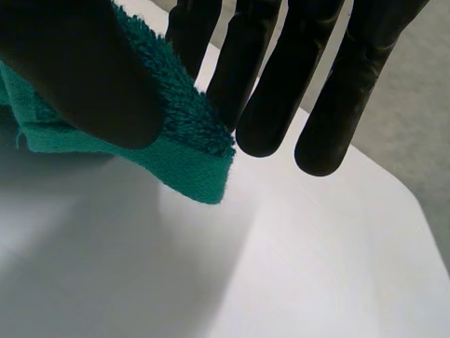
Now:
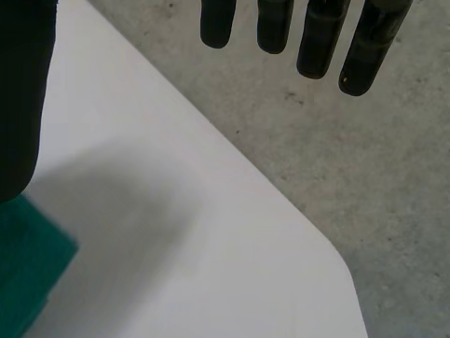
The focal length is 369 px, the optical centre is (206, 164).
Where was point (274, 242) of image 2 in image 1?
[346, 174]
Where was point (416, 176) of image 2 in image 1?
out of view
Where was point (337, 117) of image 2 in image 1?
[388, 68]
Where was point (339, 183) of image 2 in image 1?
[397, 125]
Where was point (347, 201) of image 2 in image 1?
[406, 139]
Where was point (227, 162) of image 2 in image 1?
[299, 121]
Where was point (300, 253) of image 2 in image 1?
[369, 182]
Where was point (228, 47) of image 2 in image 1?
hidden
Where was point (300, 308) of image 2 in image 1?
[373, 216]
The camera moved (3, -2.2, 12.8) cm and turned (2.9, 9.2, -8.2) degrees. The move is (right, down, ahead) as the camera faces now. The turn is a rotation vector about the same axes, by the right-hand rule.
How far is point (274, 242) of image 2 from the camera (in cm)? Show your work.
In image 1: (346, 174)
Lens distortion: small
Corrected for the turn = (346, 174) rotated by (-2.9, -9.2, 8.2) degrees = (278, 207)
Parallax in y = 207 - 242 = -35 px
Pixels from centre = 207 - 164 = 43 px
Depth = (focal length · move down - pixels from centre · move ahead) / parallax = (369 · (-2.2) - 43 · 12.8) / (-35) = (-811.8 - 550.4) / (-35) = -1362.2 / (-35) = 38.9 cm
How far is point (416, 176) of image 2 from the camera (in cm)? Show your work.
In image 1: out of view, so can't triangulate
Estimated depth ≈ 50.3 cm
